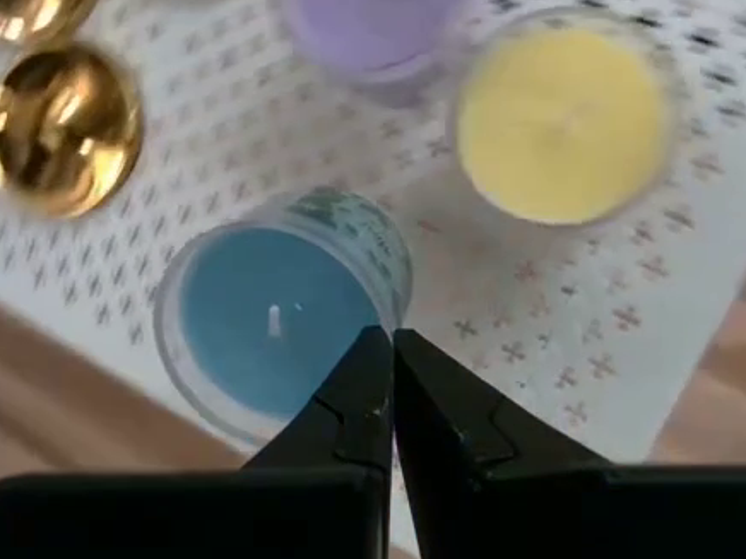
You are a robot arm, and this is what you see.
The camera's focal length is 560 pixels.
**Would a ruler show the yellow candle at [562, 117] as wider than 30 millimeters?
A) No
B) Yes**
B)

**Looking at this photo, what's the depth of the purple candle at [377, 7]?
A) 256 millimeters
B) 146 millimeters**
B)

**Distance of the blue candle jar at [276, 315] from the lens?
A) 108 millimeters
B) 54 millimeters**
A)

